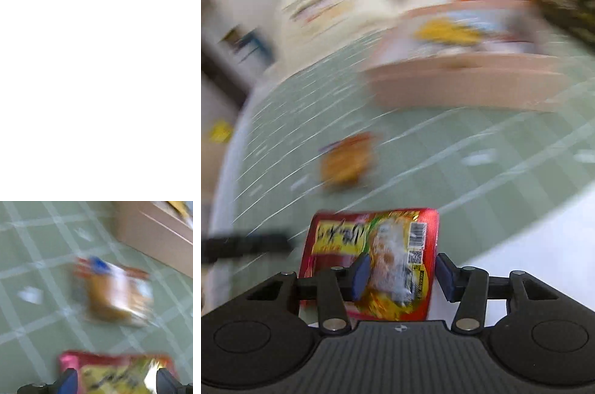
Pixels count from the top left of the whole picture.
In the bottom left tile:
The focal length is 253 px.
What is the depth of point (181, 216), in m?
0.376
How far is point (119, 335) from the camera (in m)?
0.234
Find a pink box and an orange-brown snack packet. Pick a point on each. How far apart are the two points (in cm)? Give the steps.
Pink box: pixel (169, 239), depth ≈ 29.6 cm
Orange-brown snack packet: pixel (115, 296), depth ≈ 22.5 cm
Gap across the image ≈ 10.0 cm
Depth gap = 29.6 - 22.5 = 7.1 cm
Distance = √(gap across the image² + depth gap²) = √(10.0² + 7.1²) = 12.3 cm
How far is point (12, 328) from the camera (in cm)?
17.6
